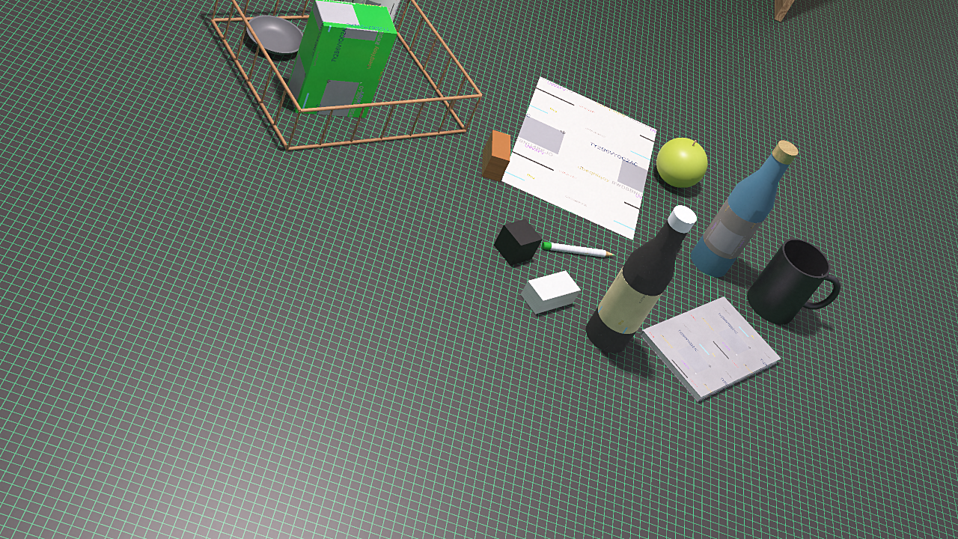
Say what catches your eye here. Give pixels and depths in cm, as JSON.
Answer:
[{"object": "mug", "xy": [791, 282], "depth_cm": 173.8}, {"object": "bottle", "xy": [742, 214], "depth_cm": 173.4}]

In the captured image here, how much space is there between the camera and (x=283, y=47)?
182.1cm

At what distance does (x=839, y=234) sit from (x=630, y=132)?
377 mm

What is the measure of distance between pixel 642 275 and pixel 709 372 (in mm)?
205

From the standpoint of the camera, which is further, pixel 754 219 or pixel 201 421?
pixel 754 219

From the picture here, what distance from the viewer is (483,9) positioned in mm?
2095

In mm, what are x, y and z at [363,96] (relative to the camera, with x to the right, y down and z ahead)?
(-163, -244, 1749)

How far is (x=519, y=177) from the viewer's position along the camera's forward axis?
1814 millimetres

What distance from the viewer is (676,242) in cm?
150.8

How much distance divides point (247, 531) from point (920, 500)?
0.907m

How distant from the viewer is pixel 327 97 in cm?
173.1

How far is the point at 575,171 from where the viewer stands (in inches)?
73.73

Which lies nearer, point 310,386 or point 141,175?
point 310,386

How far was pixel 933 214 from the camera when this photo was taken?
215.6 cm

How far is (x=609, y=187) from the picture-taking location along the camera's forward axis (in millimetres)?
1876

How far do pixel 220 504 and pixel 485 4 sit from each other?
3.677ft

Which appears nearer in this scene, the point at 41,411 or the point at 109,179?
the point at 41,411

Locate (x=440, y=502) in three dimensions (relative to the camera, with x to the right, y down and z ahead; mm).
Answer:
(-42, 257, 1366)
